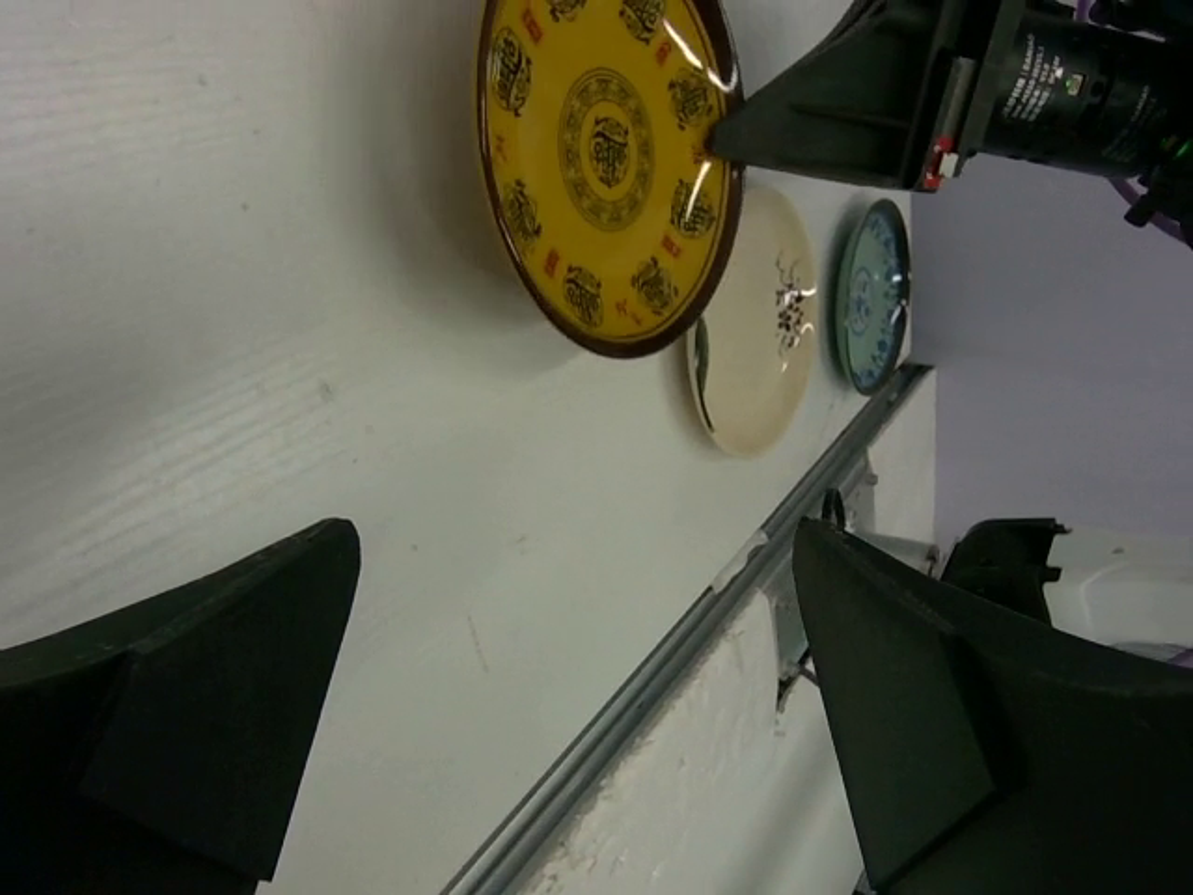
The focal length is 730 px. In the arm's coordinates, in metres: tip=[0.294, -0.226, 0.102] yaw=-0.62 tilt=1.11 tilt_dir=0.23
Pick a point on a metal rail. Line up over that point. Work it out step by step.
Metal rail: at (709, 634)
Spot straight below the gripper: (286, 480)
Gap right in the picture ≈ 0.268 m
Gap up in the picture ≈ -0.138 m
Picture right, in the arm's axes = (cos(yaw), sin(yaw)) = (cos(-0.62), sin(-0.62)) = (0.814, -0.581)
Picture up, in the arm's axes = (-sin(yaw), cos(yaw)) = (0.581, 0.814)
Move = gap right · picture right + gap up · picture up = 0.268 · (0.814, -0.581) + (-0.138) · (0.581, 0.814) = (0.138, -0.268) m
Target = tip + move = (0.294, -0.226) + (0.138, -0.268) = (0.432, -0.494) m
Distance to move = √(0.138² + (-0.268)²) = 0.301 m
Lined up already (within 0.02 m)? 0.301 ≥ 0.02, so no
